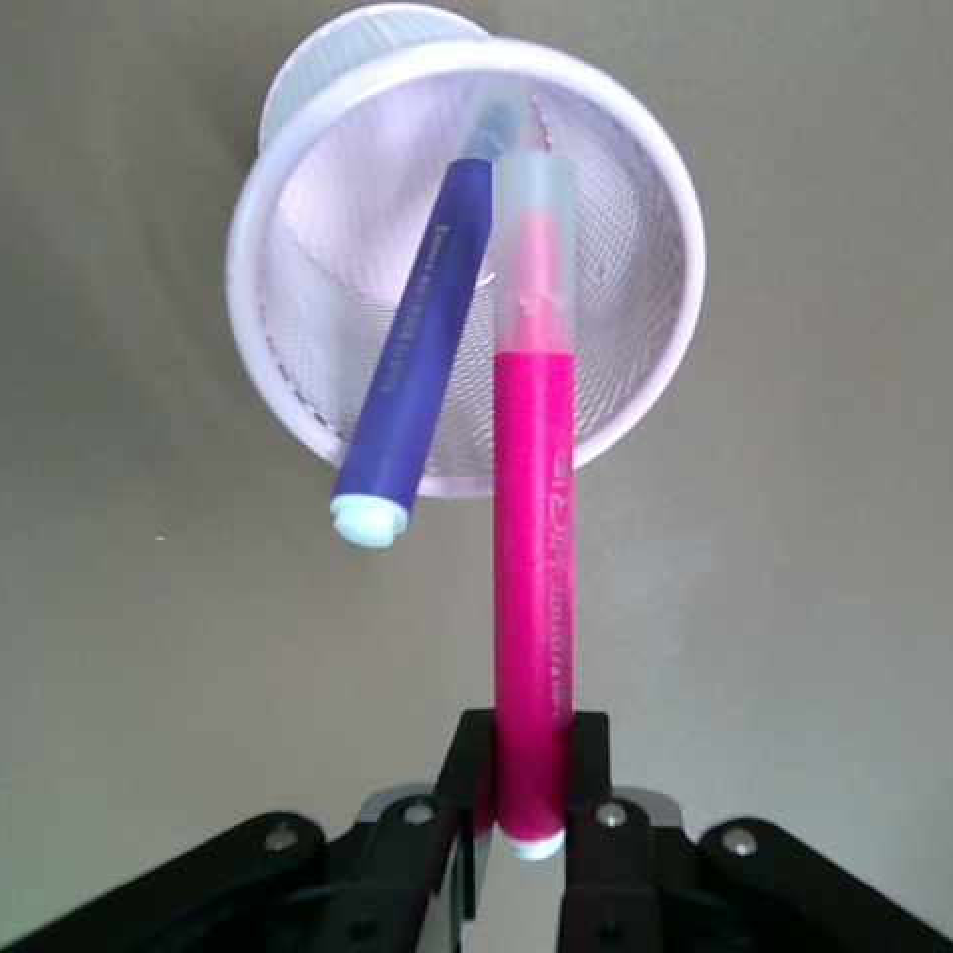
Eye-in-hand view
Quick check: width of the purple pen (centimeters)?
1.4
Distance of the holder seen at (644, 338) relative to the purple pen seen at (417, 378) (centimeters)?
5.3
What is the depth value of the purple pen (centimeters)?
15.4
